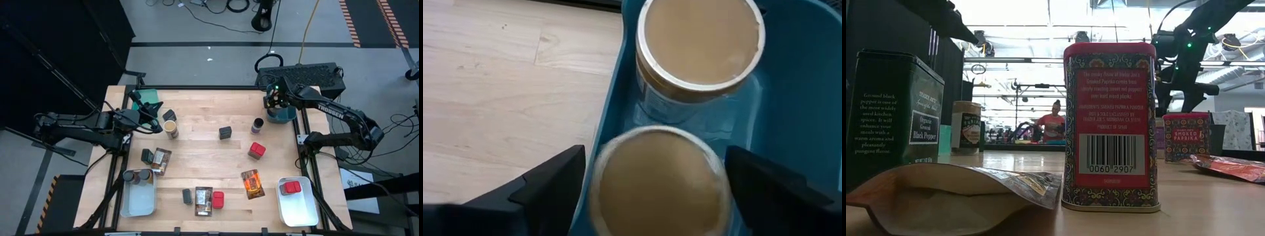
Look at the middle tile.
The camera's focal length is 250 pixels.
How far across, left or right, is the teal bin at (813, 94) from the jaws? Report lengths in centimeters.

Seen from the wrist camera, the teal bin at (813, 94) is offset from the fingertips by 11.5 cm to the right.

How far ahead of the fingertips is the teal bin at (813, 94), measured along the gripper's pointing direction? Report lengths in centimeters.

The along-axis distance from the fingertips to the teal bin at (813, 94) works out to 6.6 cm.

